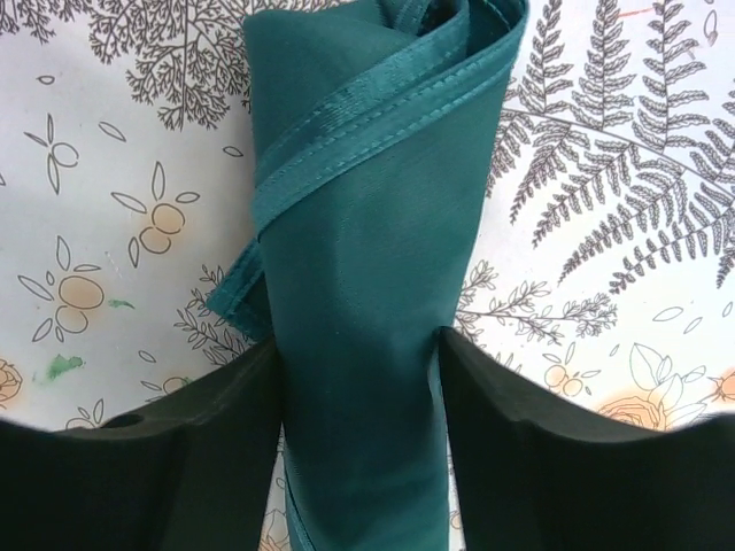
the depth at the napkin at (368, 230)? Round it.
11 cm
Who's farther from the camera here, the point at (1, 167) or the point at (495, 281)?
the point at (495, 281)
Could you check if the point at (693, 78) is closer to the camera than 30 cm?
yes
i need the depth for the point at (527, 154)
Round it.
14 cm
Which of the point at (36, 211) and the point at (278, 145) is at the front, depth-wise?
the point at (278, 145)
